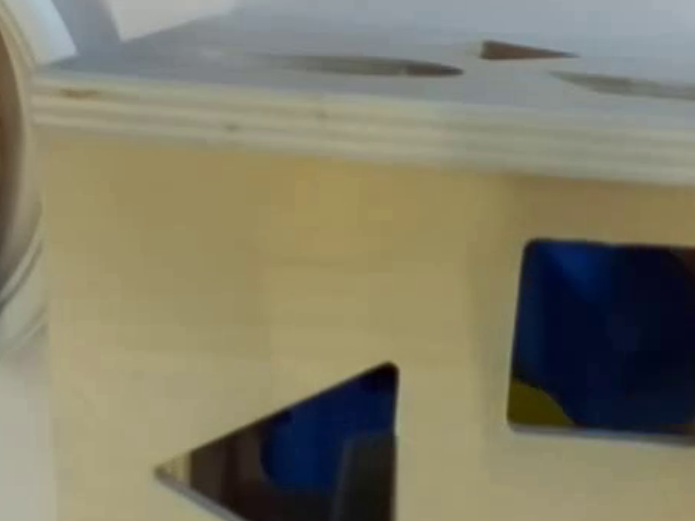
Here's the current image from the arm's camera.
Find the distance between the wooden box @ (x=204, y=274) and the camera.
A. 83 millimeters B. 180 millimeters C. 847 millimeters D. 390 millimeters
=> B
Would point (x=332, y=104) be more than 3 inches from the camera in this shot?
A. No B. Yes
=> B
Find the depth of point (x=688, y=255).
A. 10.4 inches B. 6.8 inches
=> B
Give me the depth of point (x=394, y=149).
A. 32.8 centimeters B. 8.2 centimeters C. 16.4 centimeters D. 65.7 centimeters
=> C
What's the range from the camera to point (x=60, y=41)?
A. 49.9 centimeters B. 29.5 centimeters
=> B
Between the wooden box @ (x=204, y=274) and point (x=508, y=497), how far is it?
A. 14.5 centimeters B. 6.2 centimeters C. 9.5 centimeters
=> B
